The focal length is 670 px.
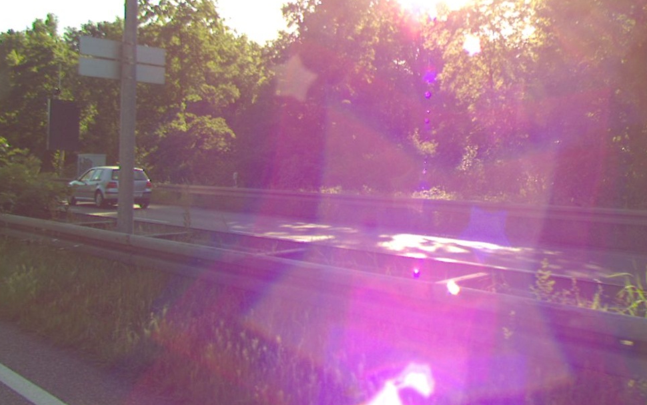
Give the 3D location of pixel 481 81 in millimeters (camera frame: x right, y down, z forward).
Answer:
(8312, -6168, 33929)

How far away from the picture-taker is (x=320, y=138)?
33.1 meters

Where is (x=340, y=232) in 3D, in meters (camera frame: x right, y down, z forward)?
(0.45, 0.71, 16.48)

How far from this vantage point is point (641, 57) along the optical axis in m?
15.8

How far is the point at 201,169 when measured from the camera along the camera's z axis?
33.6 meters

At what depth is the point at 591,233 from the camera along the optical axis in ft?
43.6

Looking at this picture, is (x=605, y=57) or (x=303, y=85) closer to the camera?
(x=605, y=57)

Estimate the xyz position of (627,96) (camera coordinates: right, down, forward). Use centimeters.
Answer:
(760, -254, 1567)

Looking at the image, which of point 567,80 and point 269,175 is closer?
point 567,80

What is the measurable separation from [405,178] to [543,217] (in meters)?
11.0

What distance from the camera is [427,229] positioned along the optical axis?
16.6 m

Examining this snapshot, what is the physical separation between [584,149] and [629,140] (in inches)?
74.9

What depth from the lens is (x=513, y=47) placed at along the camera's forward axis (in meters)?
30.2

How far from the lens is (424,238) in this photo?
50.3ft

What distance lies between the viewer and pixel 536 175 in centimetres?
1955

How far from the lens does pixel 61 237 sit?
27.7 ft

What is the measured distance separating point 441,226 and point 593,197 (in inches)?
180

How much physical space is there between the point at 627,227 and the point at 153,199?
1499 centimetres

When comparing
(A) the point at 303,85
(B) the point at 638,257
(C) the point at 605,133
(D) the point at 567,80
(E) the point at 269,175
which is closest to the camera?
(B) the point at 638,257

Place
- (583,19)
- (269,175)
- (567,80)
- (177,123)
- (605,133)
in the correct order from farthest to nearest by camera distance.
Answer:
1. (177,123)
2. (269,175)
3. (567,80)
4. (605,133)
5. (583,19)

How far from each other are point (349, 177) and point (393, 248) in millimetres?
14897

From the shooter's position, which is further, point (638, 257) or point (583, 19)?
point (583, 19)

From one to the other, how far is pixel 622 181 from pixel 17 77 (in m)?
44.8
